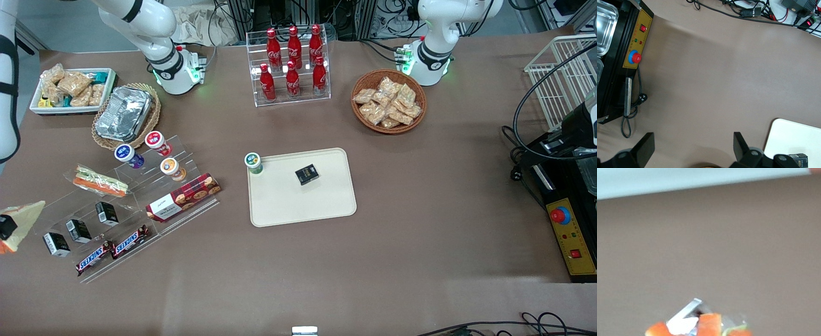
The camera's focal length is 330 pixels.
Q1. the depth at the surface at (607, 246)? A rough figure will do. Use a full sentence.
A1. The distance between the camera and the surface at (607, 246) comes out to 0.51 meters.

Q2. Roughly how far is the surface at (617, 315) from the surface at (663, 192) in the actual scene? A rough figure will do. Use a full sentence.
A2. Going straight from the surface at (617, 315) to the surface at (663, 192) covers 0.21 meters.

Q3. Judge whether the surface at (762, 207) lies more than 1 meter away from the camera.
A3. no

Q4. Of the surface at (712, 171) and the surface at (617, 315), which is a longer way from the camera? Use a full sentence.
A4. Between the surface at (712, 171) and the surface at (617, 315), the greater distance from the camera belongs to the surface at (712, 171).

